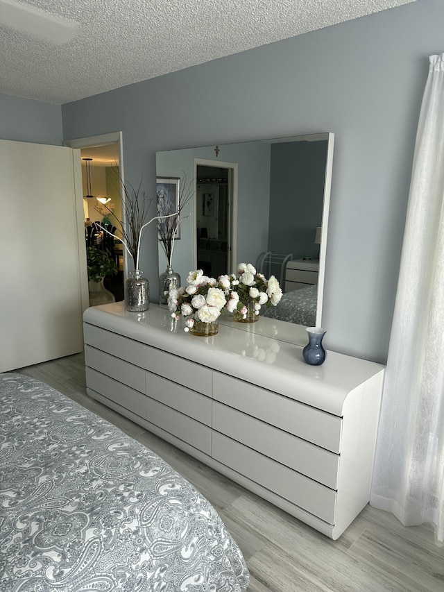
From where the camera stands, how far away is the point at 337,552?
6.28ft

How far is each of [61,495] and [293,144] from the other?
77.8 inches

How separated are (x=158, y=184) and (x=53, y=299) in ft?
5.44

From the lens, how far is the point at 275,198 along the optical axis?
255 cm

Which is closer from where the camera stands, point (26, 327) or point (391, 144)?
point (391, 144)

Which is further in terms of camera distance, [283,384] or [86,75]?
[86,75]

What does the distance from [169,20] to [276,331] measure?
1735mm

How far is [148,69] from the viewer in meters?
2.89

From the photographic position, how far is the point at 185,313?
2521 millimetres

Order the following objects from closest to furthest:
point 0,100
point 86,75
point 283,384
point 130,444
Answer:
1. point 130,444
2. point 283,384
3. point 86,75
4. point 0,100

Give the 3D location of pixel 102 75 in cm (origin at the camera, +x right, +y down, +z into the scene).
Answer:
(-85, -157, 307)

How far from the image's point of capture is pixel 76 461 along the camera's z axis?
1547mm

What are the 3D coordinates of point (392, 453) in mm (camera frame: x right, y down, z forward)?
(835, 772, 2111)

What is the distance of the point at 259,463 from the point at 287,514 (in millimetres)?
276

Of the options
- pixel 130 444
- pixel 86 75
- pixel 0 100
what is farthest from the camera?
pixel 0 100

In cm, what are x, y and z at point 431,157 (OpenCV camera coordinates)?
(89, -59, 182)

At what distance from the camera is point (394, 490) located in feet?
7.01

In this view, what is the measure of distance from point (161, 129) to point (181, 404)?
1.96 meters

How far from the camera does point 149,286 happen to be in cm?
348

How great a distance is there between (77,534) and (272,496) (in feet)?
3.89

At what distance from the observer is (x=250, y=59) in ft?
8.18

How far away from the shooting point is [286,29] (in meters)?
2.18
